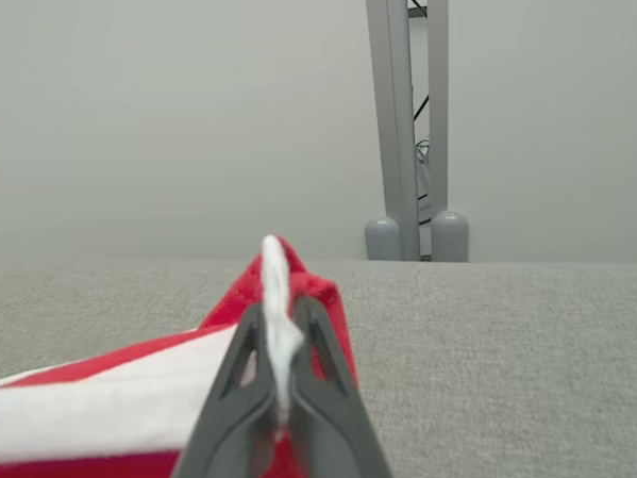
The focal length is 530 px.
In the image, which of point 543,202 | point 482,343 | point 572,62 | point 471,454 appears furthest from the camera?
point 543,202

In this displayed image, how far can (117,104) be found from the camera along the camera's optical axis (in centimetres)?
60.8

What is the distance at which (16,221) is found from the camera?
0.731m

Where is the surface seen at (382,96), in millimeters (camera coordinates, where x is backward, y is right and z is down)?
(-543, 62, -143)

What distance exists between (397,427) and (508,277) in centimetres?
12.6

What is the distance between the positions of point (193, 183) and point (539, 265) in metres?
0.442

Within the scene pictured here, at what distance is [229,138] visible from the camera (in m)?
0.598

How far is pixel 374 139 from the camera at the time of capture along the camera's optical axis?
0.564m

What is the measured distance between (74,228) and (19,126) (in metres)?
0.150

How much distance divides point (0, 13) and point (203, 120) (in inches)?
10.45

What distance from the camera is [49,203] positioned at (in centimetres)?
70.1

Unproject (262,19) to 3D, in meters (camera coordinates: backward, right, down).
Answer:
(-0.532, -0.058, -0.218)

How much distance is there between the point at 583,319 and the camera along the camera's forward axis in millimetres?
250

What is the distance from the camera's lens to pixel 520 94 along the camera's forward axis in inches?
20.51

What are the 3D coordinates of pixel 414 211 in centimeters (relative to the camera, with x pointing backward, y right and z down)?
(-59.4, 10.4, -3.0)

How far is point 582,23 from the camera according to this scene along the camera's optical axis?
483mm

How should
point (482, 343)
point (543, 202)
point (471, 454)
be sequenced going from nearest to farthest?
1. point (471, 454)
2. point (482, 343)
3. point (543, 202)

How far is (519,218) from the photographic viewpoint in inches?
22.82

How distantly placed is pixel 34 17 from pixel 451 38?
45.2 centimetres

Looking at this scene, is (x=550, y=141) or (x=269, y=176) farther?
(x=269, y=176)

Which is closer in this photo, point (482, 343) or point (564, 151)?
point (482, 343)

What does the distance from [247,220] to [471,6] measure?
32.9 centimetres
